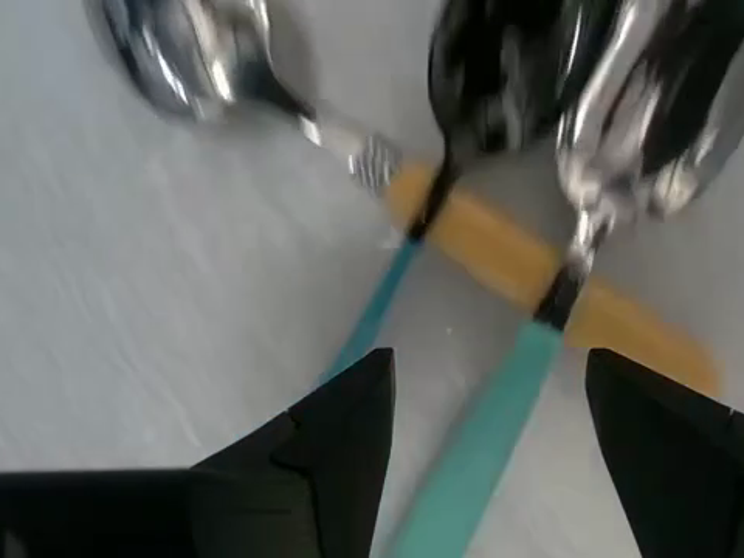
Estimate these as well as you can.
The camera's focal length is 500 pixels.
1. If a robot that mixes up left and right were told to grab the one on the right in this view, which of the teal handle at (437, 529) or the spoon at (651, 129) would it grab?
the teal handle
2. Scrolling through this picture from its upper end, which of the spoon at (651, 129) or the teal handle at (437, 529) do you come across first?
the spoon
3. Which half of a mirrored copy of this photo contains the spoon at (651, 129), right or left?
left
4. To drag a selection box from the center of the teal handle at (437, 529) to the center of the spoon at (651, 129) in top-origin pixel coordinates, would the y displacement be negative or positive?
negative
